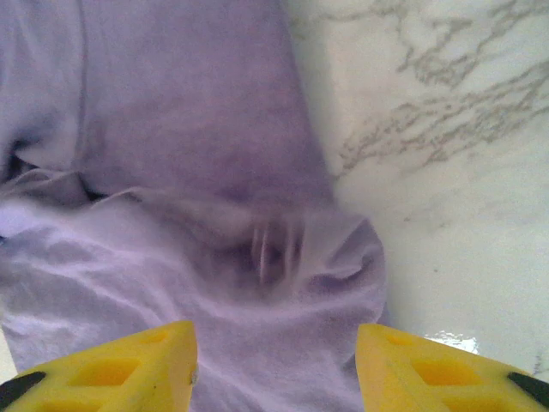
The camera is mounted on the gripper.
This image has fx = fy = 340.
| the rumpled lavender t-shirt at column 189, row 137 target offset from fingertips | 40 millimetres to the left / 38 millimetres up / 80 millimetres forward. |
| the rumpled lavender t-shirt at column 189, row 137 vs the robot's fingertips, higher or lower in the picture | Higher. |
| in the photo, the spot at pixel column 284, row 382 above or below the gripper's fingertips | Below. |
